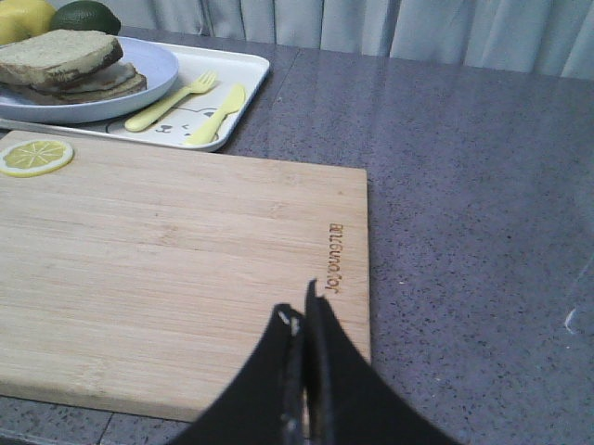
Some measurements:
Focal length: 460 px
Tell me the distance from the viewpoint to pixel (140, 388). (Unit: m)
0.231
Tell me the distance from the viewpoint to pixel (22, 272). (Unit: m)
0.287
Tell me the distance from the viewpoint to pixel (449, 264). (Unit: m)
0.339
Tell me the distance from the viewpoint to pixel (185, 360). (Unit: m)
0.244
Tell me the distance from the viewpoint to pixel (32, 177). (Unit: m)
0.367
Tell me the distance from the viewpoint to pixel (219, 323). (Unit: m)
0.265
